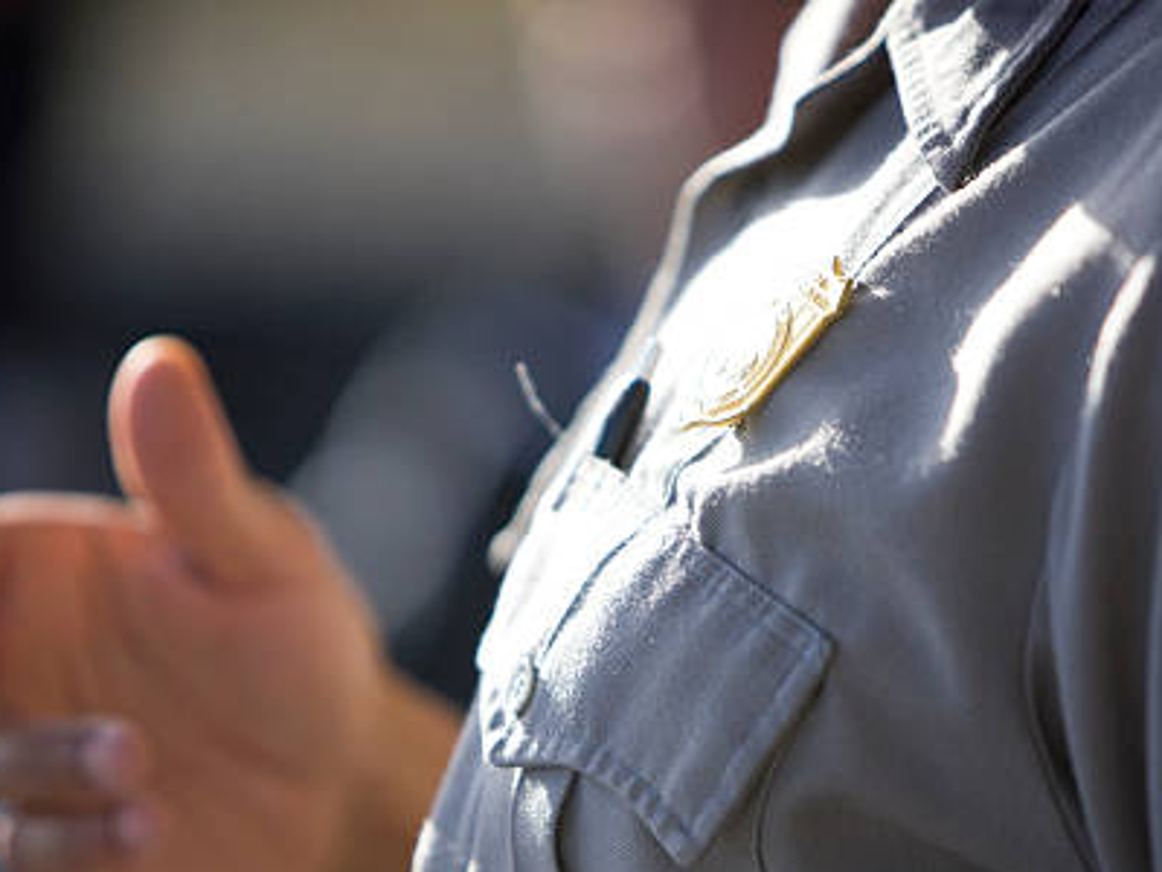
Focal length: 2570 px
Depth to the gold pin on shirt @ [768, 350], please. -> roughly 0.674m
Estimate how far from the lens the chest pocket is. -> roughly 0.673m
The surface at [809, 684] — depth? -> roughly 0.633m
